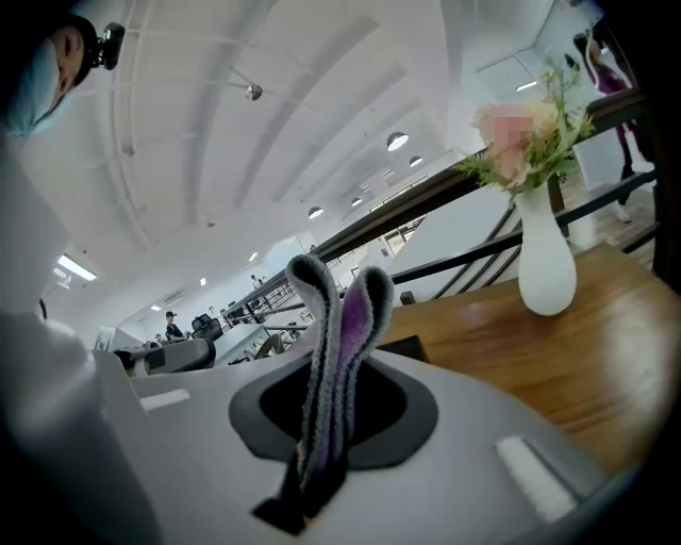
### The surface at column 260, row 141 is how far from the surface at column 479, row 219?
459.6 cm

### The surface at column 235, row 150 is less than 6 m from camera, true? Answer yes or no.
yes

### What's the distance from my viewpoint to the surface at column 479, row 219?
147.1 cm

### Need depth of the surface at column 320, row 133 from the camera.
365.4 cm

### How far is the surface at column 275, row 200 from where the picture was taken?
585.4 cm

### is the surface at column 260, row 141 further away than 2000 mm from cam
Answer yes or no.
yes

